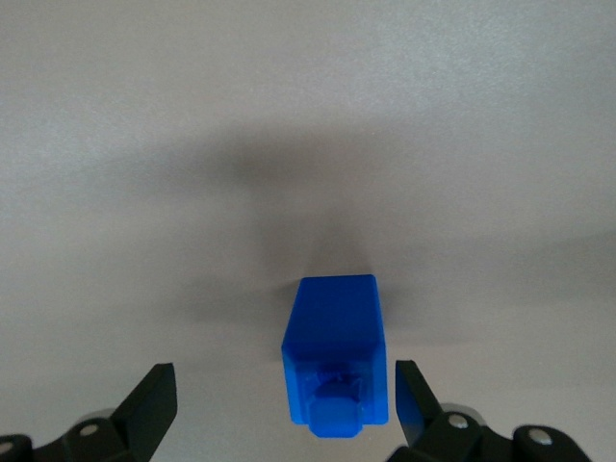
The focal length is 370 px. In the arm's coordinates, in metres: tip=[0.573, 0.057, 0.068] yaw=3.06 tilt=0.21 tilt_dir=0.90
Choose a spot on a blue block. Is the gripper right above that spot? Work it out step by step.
Blue block: pixel (336, 362)
Where the gripper would land: (292, 346)
Gap right in the image: about 0.020 m
Gap up in the image: about -0.001 m
Image right, in the arm's axes = (cos(yaw), sin(yaw)) = (cos(3.06), sin(3.06)) = (-0.997, 0.082)
Image up, in the arm's axes = (-sin(yaw), cos(yaw)) = (-0.082, -0.997)
Move = gap right * image right + gap up * image up = 0.020 * (-0.997, 0.082) + (-0.001) * (-0.082, -0.997) = (-0.020, 0.003) m
Goal = tip + move = (0.573, 0.057) + (-0.020, 0.003) = (0.553, 0.060) m
Length of the move = sqrt((-0.020)^2 + 0.003^2) = 0.02022 m
Lined up (within 0.02 m)? 0.02022 >= 0.02, so no
